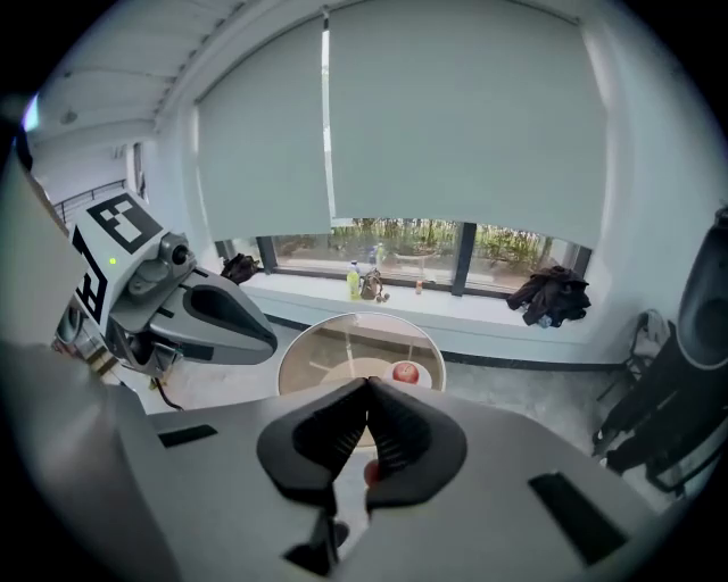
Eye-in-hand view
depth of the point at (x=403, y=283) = 1.29 meters
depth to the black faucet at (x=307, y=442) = no black faucet in this image
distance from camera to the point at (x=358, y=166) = 0.91 meters
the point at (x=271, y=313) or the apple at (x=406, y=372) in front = the apple at (x=406, y=372)
